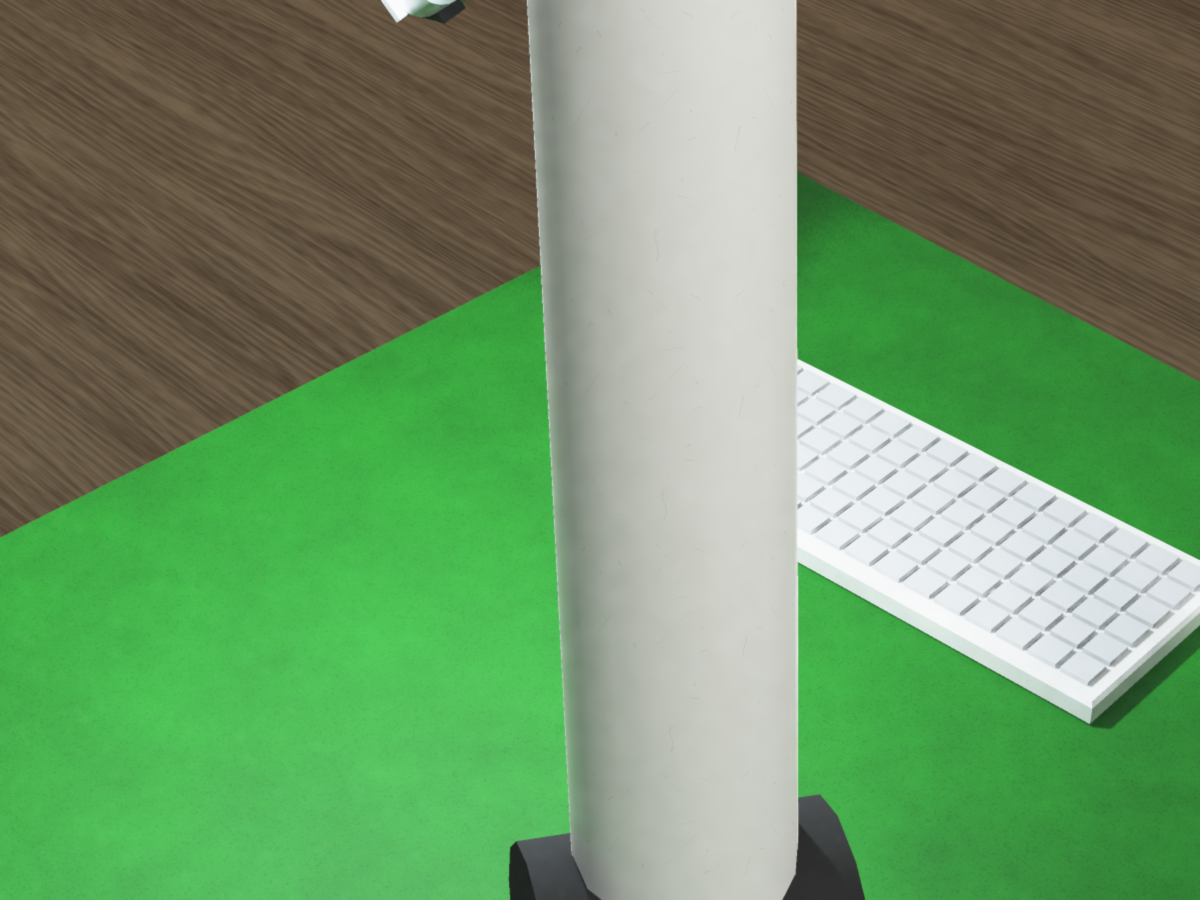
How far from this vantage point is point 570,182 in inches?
28.82

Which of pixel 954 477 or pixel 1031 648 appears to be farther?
pixel 954 477

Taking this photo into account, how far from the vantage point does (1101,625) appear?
127.2 cm

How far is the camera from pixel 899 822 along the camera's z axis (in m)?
1.186

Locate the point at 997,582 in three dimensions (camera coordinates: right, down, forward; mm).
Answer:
(201, 67, 1297)

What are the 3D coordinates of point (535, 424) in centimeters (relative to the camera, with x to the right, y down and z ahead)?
(-3.6, -1.4, 143.2)

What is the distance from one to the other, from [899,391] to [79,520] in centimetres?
46.1

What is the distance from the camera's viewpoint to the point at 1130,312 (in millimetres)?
3197

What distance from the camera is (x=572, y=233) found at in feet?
2.426

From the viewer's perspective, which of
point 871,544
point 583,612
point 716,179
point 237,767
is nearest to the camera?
point 716,179

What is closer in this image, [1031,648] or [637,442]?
[637,442]

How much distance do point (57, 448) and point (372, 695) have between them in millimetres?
1801

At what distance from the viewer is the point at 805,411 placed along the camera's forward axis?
4.634 ft

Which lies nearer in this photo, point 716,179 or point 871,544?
point 716,179

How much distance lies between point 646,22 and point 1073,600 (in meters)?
0.658

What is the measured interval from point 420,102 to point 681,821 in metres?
2.877

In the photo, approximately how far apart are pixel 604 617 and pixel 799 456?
0.598m

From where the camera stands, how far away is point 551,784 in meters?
1.206

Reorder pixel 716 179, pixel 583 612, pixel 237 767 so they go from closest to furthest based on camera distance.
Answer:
pixel 716 179
pixel 583 612
pixel 237 767

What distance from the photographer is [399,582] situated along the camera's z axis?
4.341 ft

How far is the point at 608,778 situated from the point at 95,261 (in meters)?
2.577

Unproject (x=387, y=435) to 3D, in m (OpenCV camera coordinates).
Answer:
(-0.118, -0.008, 1.424)

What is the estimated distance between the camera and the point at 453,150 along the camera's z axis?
351.2 cm
